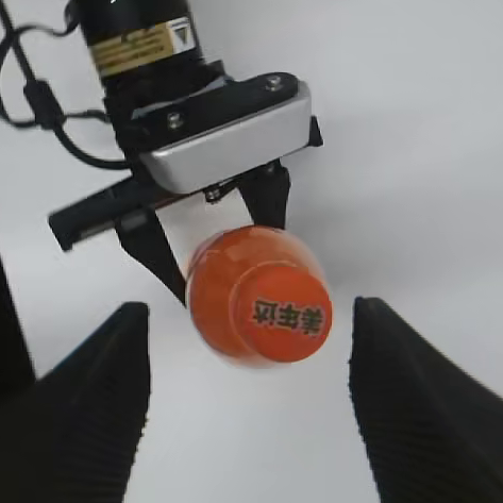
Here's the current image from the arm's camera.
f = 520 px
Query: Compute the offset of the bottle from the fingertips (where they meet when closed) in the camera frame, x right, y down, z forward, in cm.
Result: (0.1, -0.3, 3.7)
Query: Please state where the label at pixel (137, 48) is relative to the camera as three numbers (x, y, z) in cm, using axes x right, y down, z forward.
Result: (-5.8, -8.7, 25.0)
